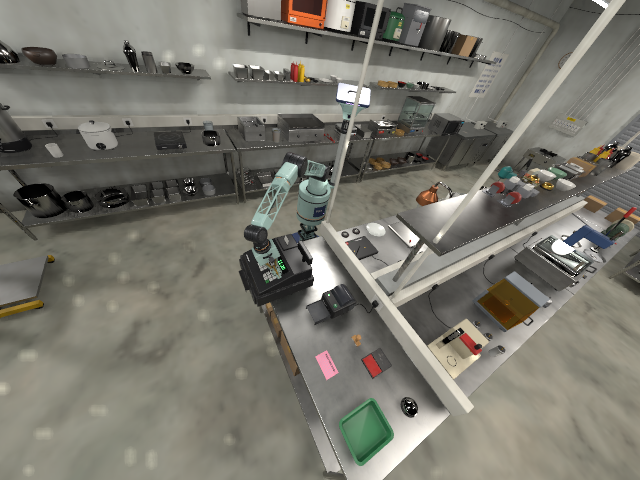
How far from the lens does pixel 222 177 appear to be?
339.0 centimetres

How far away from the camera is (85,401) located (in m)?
1.59

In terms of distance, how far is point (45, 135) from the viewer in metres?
2.30

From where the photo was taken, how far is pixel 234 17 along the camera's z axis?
239.3 centimetres

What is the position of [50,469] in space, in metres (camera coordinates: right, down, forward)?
(-1.635, 1.392, 1.361)

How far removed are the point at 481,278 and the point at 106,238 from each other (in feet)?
12.64

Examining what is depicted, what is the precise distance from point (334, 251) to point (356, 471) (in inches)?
46.21

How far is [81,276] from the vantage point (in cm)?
220.9

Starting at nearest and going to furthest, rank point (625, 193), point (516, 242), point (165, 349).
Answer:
point (165, 349) → point (516, 242) → point (625, 193)

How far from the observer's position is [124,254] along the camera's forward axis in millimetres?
2452

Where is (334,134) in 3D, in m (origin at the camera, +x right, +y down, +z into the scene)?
(0.230, -1.673, 3.558)

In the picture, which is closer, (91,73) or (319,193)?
(319,193)

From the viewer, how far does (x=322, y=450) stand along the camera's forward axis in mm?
1462

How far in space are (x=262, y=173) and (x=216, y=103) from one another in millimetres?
1058

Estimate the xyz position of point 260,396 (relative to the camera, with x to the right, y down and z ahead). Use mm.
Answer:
(-470, 1236, 1771)

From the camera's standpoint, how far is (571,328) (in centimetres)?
270.8

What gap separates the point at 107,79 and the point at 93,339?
98.00 inches

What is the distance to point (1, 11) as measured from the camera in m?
1.75

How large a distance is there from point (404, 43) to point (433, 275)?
3430 millimetres

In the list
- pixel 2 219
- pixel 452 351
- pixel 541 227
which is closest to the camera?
pixel 452 351

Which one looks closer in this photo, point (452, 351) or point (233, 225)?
point (452, 351)

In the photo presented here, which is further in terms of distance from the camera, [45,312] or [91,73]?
[91,73]

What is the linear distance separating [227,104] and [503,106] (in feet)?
22.49
